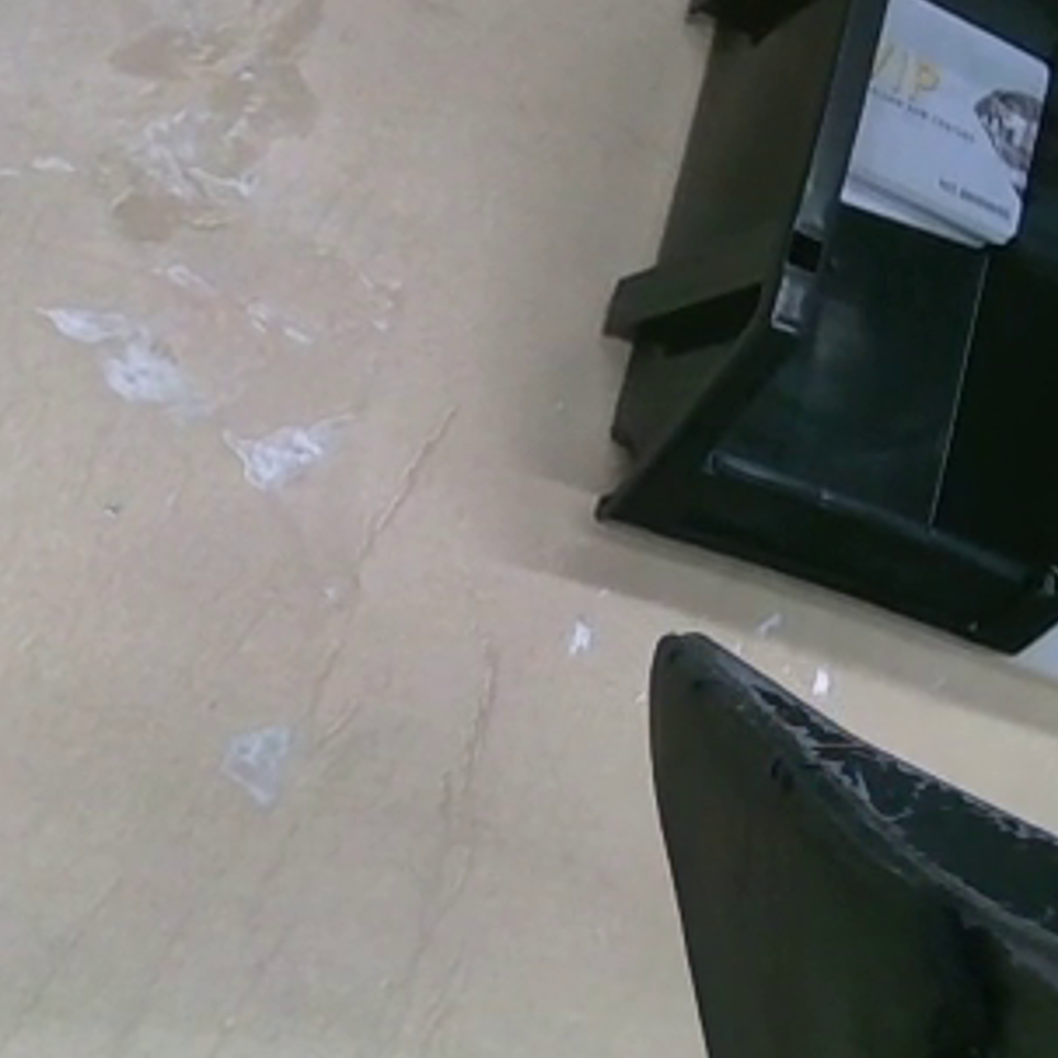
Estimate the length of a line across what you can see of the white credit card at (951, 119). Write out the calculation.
Real span ≈ 5.9 cm
Opposite edges: (925, 230), (974, 26)
Span in the image = √((974 − 925)² + (230 − 26)²) = 210 px
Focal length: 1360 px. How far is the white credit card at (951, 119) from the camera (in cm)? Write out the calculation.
Depth = focal length × real span / span in the image = 1360 × 5.9 / 210 = 38.2 cm
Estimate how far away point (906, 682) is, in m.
0.366
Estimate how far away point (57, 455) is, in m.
0.300
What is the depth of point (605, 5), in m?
0.352
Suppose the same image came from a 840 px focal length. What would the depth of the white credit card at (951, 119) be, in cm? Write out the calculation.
Depth = focal length × real span / span in the image = 840 × 5.9 / 210 = 23.6 cm
